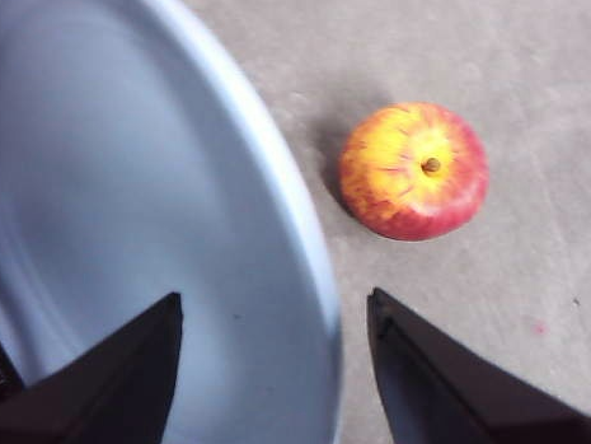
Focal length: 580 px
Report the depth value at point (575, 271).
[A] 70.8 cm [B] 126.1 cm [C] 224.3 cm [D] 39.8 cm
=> [D]
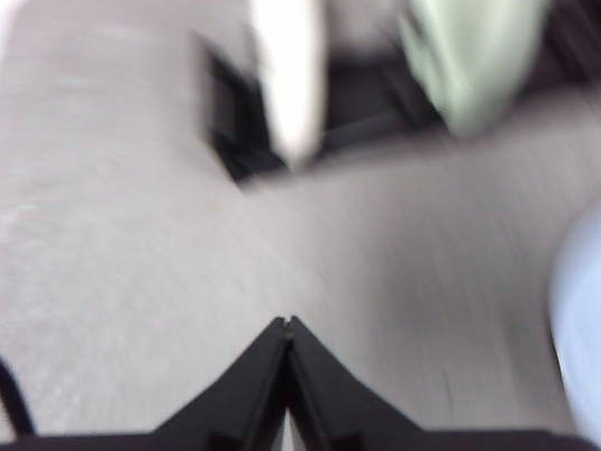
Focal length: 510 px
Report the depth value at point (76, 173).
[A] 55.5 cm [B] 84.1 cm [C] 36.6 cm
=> [A]
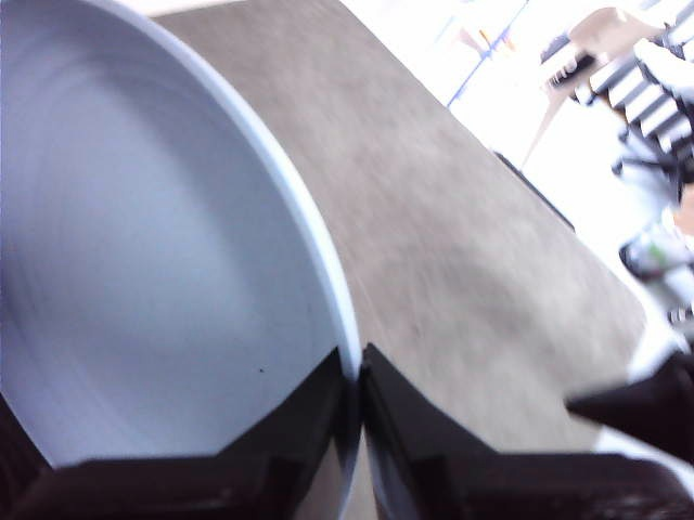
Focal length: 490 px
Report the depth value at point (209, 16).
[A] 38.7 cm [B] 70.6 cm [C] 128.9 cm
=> [B]
